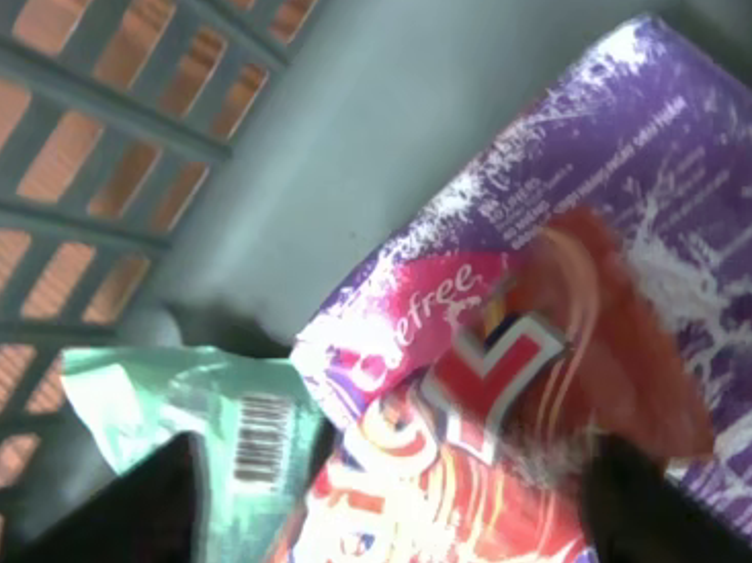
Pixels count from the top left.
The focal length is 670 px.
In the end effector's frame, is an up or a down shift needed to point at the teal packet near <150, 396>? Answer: down
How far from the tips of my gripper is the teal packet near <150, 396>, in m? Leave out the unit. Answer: 0.114
